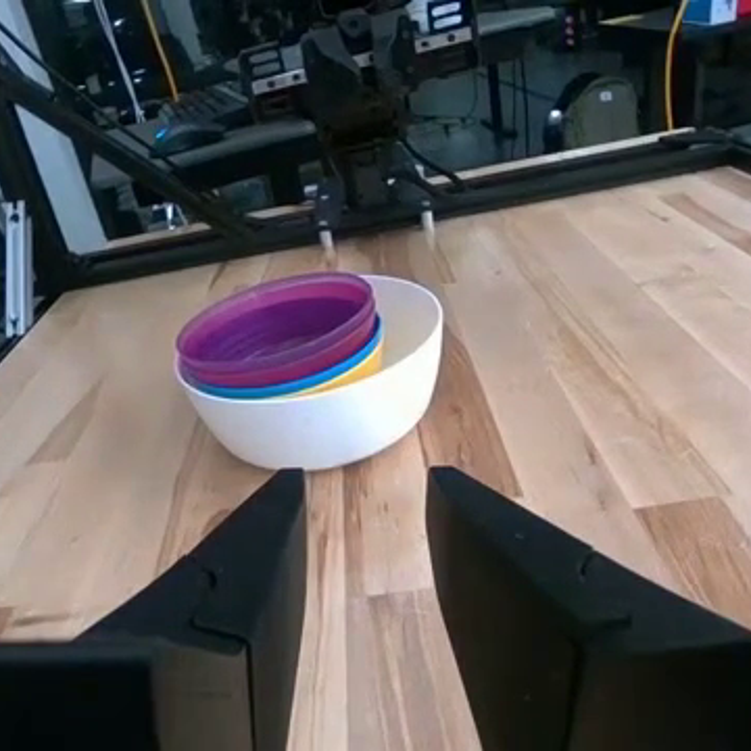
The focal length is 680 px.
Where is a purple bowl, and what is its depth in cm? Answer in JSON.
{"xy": [313, 309], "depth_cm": 44.3}
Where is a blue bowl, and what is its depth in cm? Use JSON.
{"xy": [291, 386], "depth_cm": 34.6}
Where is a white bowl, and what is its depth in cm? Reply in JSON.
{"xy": [320, 430], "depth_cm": 34.4}
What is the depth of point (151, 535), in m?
0.36
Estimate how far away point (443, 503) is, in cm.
9.3
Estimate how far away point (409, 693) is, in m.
0.25
